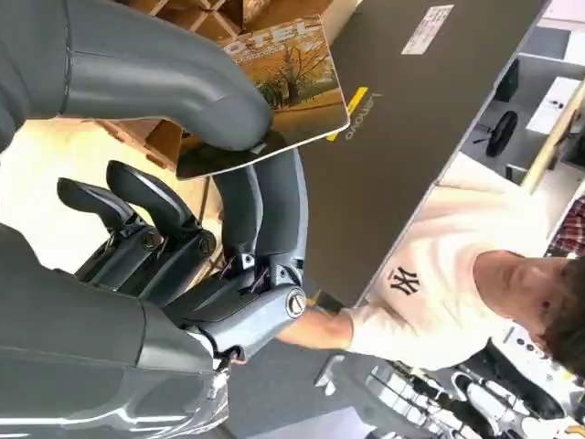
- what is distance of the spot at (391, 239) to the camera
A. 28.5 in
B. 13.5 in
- B.
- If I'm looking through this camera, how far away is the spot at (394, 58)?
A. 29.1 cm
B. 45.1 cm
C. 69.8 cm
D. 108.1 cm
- B.
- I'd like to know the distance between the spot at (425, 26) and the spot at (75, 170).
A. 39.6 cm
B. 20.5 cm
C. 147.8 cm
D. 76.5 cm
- A.
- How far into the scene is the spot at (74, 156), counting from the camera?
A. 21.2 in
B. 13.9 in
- B.
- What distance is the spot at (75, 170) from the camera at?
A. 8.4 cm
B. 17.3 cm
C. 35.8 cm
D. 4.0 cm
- C.
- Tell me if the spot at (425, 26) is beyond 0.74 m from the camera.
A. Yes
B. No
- B.
